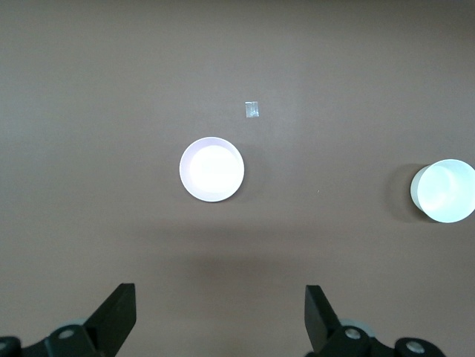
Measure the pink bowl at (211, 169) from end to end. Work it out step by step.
Physical size ~ 12.5 cm
Edge pixels: (179, 169), (244, 169)
Apparent size = 244 - 179 = 65 px
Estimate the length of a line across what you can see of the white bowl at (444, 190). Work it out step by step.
Physical size ~ 12.1 cm
Edge pixels: (442, 160), (442, 222)
Apparent size = 222 - 160 = 62 px
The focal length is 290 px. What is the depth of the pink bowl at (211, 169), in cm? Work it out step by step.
Distance = focal length * physical size / apparent size = 290 * 12.5 / 65 = 55.8 cm
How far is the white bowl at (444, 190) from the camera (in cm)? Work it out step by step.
Distance = focal length * physical size / apparent size = 290 * 12.1 / 62 = 56.6 cm
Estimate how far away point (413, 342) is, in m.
0.10
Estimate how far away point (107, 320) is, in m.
0.12
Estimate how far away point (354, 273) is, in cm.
58.5
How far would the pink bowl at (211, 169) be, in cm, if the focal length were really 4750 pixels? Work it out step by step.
Distance = focal length * physical size / apparent size = 4750 * 12.5 / 65 = 913.5 cm
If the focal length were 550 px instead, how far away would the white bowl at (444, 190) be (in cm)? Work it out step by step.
Distance = focal length * physical size / apparent size = 550 * 12.1 / 62 = 107.3 cm
